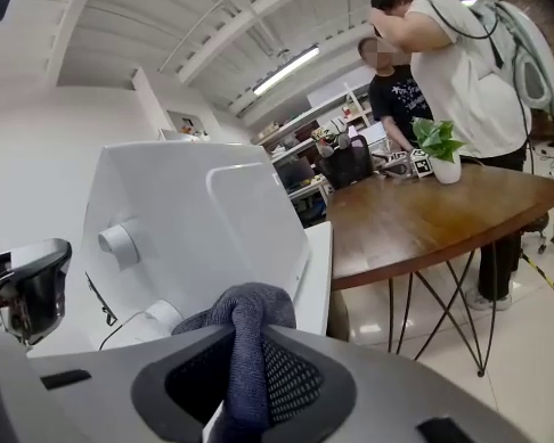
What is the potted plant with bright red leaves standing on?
The leaves are green; it's on a wooden table.
Say the depth of the cloth near (249, 339). In cm, please.
9 cm
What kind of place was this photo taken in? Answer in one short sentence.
It is an indoor room with white walls, shelves and a pale tiled floor, like a lab or workshop.
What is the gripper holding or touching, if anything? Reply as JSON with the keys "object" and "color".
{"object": "cloth", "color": "dark blue"}
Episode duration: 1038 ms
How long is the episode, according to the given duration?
1038 ms
